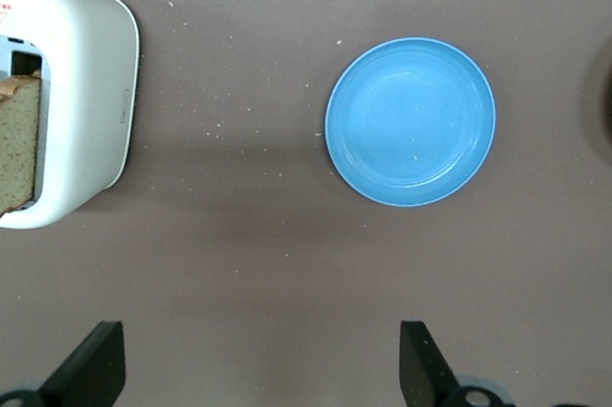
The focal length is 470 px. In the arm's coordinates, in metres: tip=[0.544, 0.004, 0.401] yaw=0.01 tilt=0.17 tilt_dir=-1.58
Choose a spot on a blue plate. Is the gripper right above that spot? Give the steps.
Blue plate: at (411, 110)
Spot straight below the gripper: (285, 120)
Offset right in the image ≈ 0.150 m
Offset up in the image ≈ 0.010 m
Image right, in the arm's axes = (cos(yaw), sin(yaw)) = (cos(0.01), sin(0.01)) = (1.000, 0.010)
Image up, in the arm's axes = (-sin(yaw), cos(yaw)) = (-0.010, 1.000)
Move = offset right * image right + offset up * image up = 0.150 * (1.000, 0.010) + 0.010 * (-0.010, 1.000) = (0.150, 0.011) m
Goal = tip + move = (0.544, 0.004) + (0.150, 0.011) = (0.694, 0.015) m
Length of the move = sqrt(0.150^2 + 0.011^2) = 0.150 m
Lined up (within 0.02 m)? 0.150 >= 0.02, so no
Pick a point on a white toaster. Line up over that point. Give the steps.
White toaster: at (57, 28)
Spot straight below the gripper: (285, 120)
Offset right in the image ≈ -0.181 m
Offset up in the image ≈ 0.110 m
Image right, in the arm's axes = (cos(yaw), sin(yaw)) = (cos(0.01), sin(0.01)) = (1.000, 0.010)
Image up, in the arm's axes = (-sin(yaw), cos(yaw)) = (-0.010, 1.000)
Move = offset right * image right + offset up * image up = -0.181 * (1.000, 0.010) + 0.110 * (-0.010, 1.000) = (-0.182, 0.108) m
Goal = tip + move = (0.544, 0.004) + (-0.182, 0.108) = (0.362, 0.112) m
Length of the move = sqrt((-0.182)^2 + 0.108^2) = 0.212 m
Lined up already (within 0.02 m)? 0.212 >= 0.02, so no
